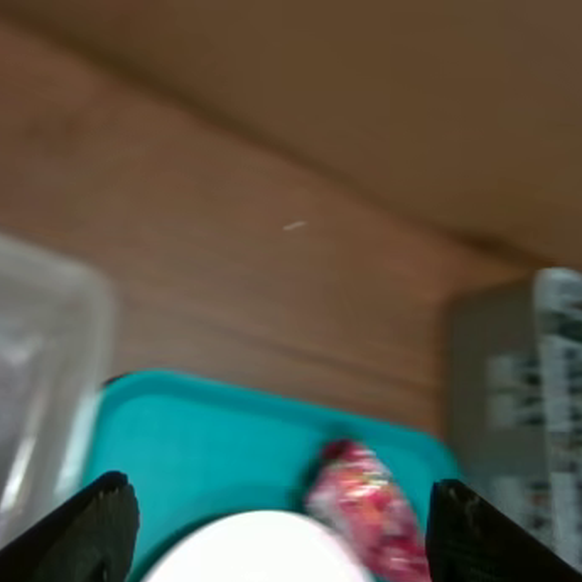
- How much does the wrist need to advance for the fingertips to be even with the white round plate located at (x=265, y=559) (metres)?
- 0.170 metres
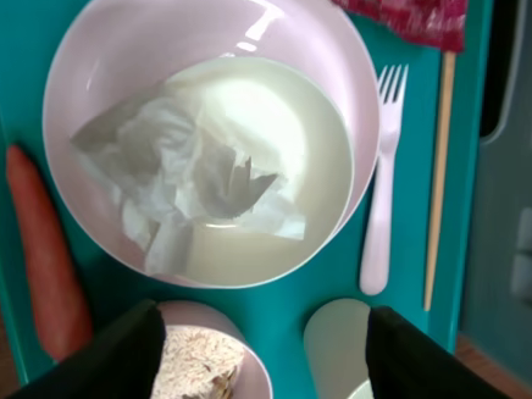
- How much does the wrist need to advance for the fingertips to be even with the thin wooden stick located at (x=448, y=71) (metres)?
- 0.188 metres
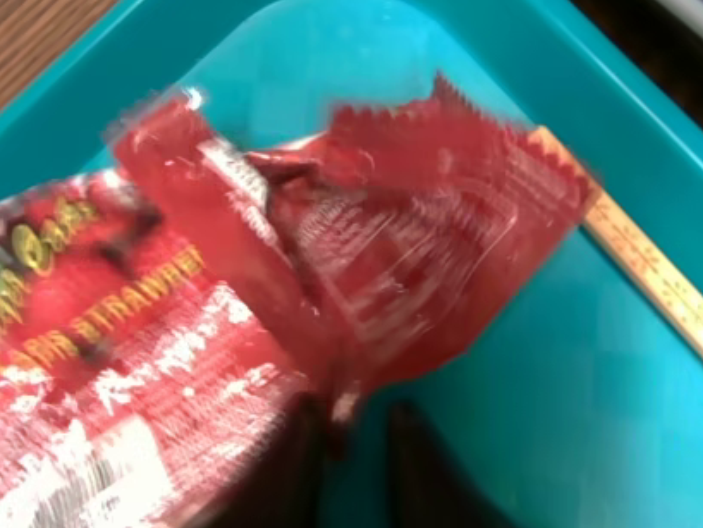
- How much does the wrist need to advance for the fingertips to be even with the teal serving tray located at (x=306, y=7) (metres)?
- 0.063 metres
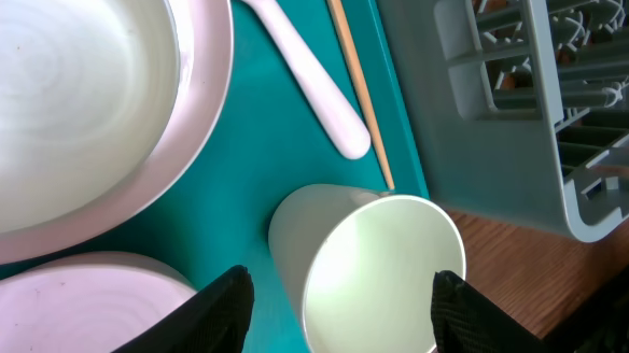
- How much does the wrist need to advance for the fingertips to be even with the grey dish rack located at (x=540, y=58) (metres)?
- 0.071 metres
